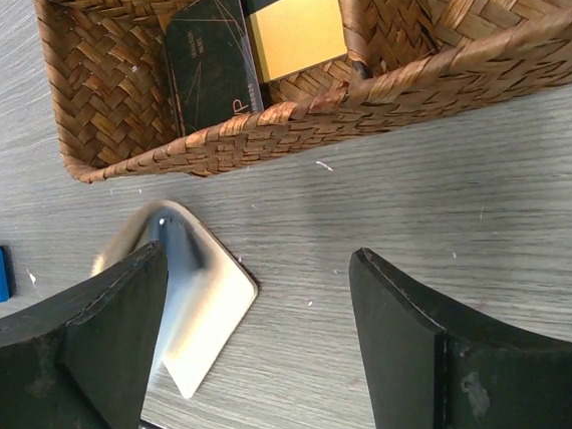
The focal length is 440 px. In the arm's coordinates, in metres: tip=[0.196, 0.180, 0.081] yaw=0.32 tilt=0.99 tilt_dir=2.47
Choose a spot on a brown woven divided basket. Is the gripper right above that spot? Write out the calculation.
Brown woven divided basket: at (496, 43)
Going straight down, the gripper lands at: (354, 232)
Gap right in the picture ≈ 0.073 m
Gap up in the picture ≈ 0.058 m
Picture right, in the arm's axes = (cos(yaw), sin(yaw)) = (cos(0.32), sin(0.32)) = (0.949, 0.315)
Picture up, in the arm's axes = (-sin(yaw), cos(yaw)) = (-0.315, 0.949)
Move = gap right · picture right + gap up · picture up = 0.073 · (0.949, 0.315) + 0.058 · (-0.315, 0.949) = (0.051, 0.078) m
Goal = tip + move = (0.196, 0.180) + (0.051, 0.078) = (0.247, 0.258) m
Length of the move = √(0.051² + 0.078²) = 0.093 m
Lined up (within 0.02 m)? 0.093 ≥ 0.02, so no
